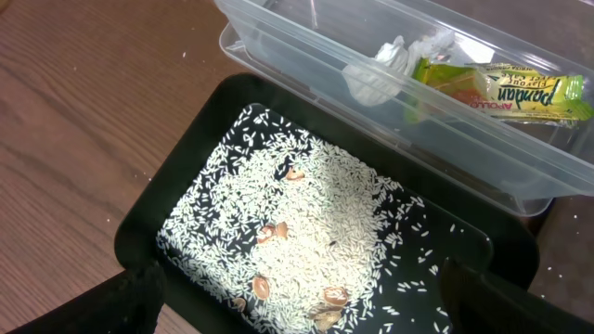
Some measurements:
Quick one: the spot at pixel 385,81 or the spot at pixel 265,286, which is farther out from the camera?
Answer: The spot at pixel 265,286 is more distant.
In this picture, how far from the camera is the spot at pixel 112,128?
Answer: Estimated at 0.311m.
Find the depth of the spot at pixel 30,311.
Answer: Somewhere near 0.277m.
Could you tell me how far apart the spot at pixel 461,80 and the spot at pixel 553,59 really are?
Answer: Best guess: 0.087m.
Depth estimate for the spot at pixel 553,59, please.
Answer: Close to 0.259m.
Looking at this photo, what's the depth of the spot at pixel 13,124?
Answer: Looks like 0.331m.
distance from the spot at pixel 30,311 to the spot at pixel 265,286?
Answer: About 0.226m.
